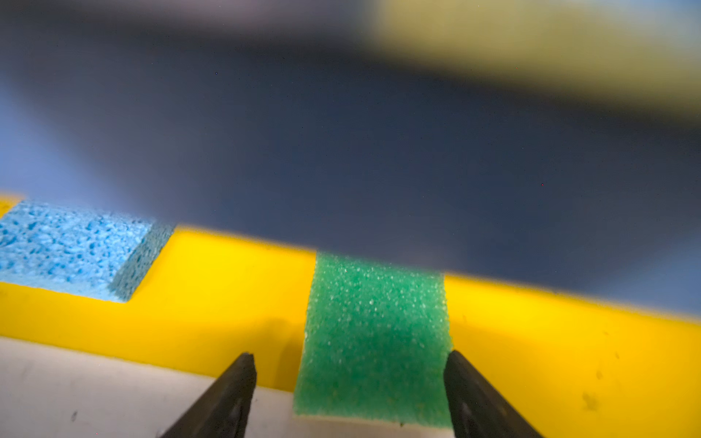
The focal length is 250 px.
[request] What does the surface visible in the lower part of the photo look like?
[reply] Yellow with a whitish area
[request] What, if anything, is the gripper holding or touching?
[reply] A green sponge is positioned between the gripper's fingers, although it is not clear whether they are touching it.
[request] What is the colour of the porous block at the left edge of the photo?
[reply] Light blue
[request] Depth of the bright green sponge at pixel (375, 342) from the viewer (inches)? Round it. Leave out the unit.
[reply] 4
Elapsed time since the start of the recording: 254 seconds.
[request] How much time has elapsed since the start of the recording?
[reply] The elapsed time is 254 seconds.
